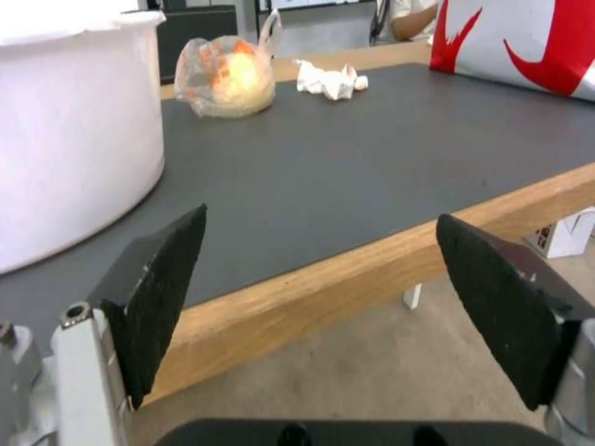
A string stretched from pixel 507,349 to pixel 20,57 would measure 207 millimeters.
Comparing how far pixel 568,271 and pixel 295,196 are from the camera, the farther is pixel 568,271.
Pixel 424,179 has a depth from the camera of 231 millimeters.
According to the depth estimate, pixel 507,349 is 91 millimeters from the camera.
